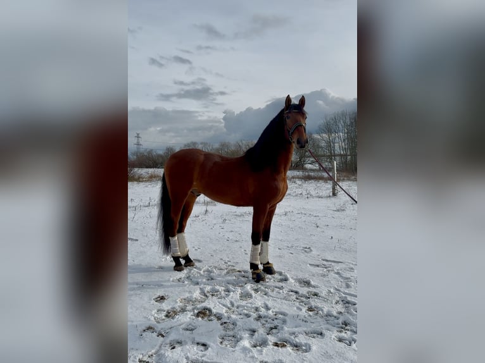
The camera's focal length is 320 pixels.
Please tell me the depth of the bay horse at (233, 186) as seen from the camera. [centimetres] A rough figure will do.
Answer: 420 cm
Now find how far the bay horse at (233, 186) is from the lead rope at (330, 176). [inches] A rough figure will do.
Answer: 50 in
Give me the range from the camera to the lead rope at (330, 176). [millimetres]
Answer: 4161 mm
